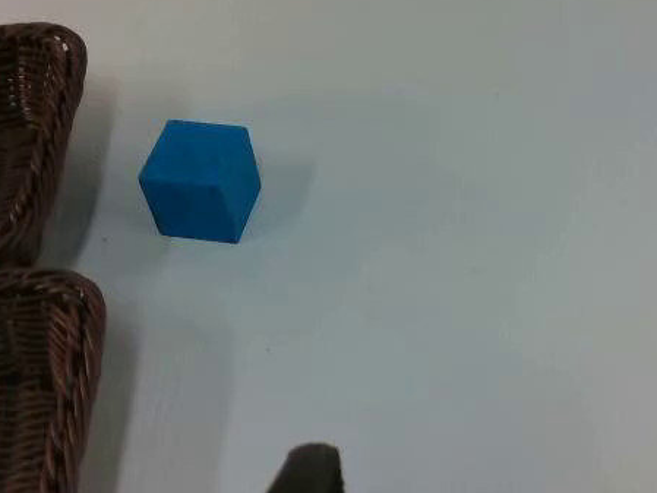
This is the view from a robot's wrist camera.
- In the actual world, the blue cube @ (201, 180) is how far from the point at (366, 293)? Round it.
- About 11 centimeters, straight-line.
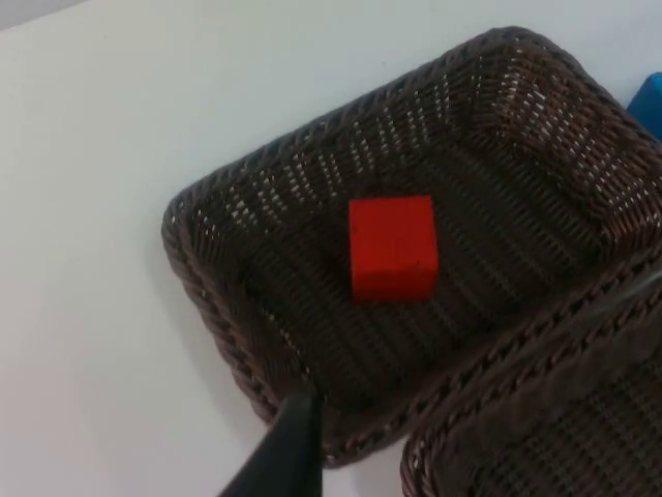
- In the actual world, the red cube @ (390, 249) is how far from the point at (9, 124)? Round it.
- About 32 centimeters, straight-line.
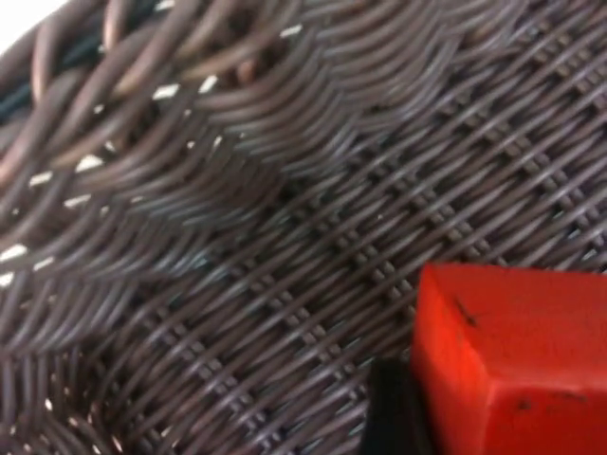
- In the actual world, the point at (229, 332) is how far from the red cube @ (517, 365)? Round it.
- About 8 centimeters, straight-line.
